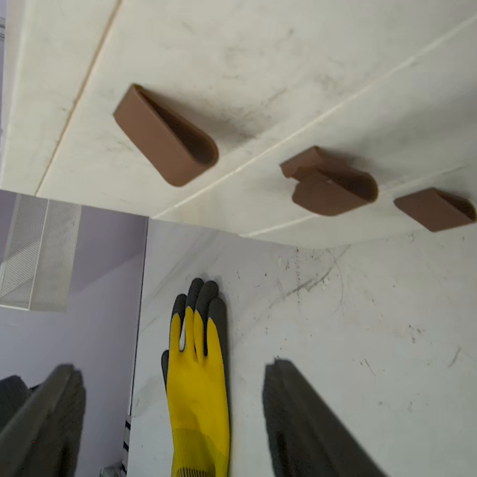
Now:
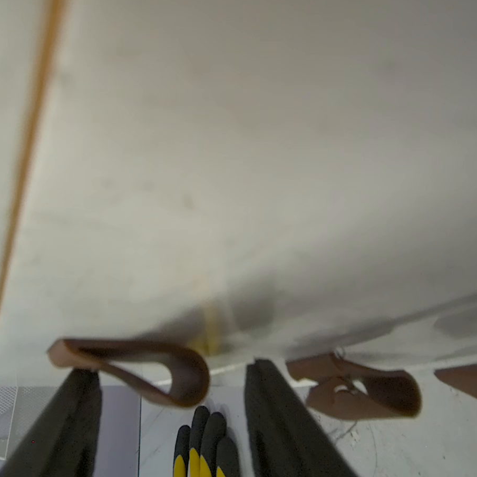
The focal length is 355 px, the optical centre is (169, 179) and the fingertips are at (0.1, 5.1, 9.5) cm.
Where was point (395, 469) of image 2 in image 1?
[354, 301]
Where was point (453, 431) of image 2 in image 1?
[404, 264]
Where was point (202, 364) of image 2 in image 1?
[214, 150]
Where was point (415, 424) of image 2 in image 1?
[375, 262]
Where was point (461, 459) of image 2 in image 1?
[407, 285]
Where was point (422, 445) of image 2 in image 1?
[379, 279]
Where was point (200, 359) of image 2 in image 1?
[214, 146]
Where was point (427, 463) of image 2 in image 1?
[380, 292]
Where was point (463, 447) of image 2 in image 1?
[410, 276]
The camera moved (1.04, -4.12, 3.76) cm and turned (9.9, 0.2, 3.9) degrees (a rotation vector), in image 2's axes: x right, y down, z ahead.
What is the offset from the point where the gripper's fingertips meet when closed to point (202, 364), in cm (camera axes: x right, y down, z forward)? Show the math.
Match in image 1: (214, 150)
Lens distortion: small, but non-square pixels can throw off triangulation
Depth by eye ≈ 9.5 cm
Right of the camera ≈ 0.9 cm
Down from the camera ≈ 4.6 cm
Offset = (right, down, depth) - fingertips = (0.9, 4.6, 9.5) - (0.1, 5.1, 9.5) = (0.8, -0.5, 0.0) cm
Between the fingers? yes
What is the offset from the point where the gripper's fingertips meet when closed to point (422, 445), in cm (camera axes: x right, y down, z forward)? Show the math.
Match in image 1: (379, 279)
Lens distortion: small, but non-square pixels can throw off triangulation
Depth by eye ≈ 19.9 cm
Right of the camera ≈ 14.2 cm
Down from the camera ≈ 13.9 cm
Offset = (right, down, depth) - fingertips = (14.2, 13.9, 19.9) - (0.1, 5.1, 9.5) = (14.1, 8.8, 10.4) cm
Between the fingers? no
